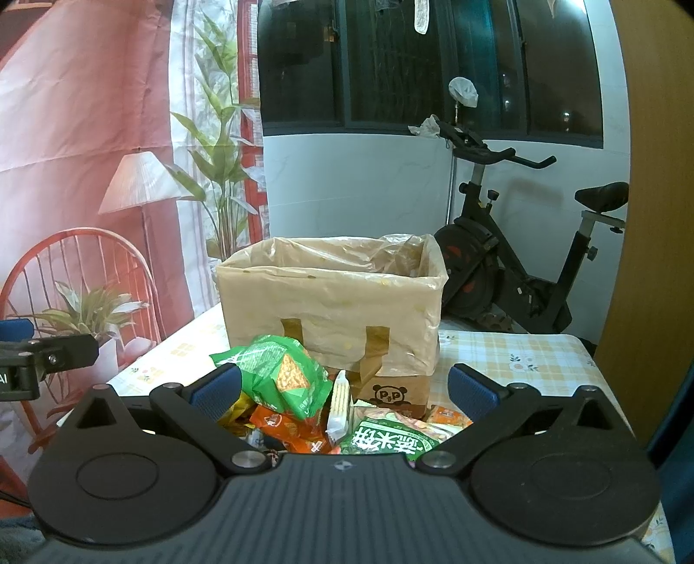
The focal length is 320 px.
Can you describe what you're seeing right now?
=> I see a pile of colorful snack packets between my gripper's jaws, in front of a large box lined with a tan bag on a table, with an exercise bike by the windows behind.
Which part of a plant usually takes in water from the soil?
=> The roots
What's the camera depth reading for the box at column 331, row 313 in centimeters? Return JSON.
=> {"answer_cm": 39.3}
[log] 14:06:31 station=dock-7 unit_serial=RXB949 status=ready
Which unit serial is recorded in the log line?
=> The recorded unit serial is RXB949.
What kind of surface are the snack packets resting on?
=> A table with a checkered cloth
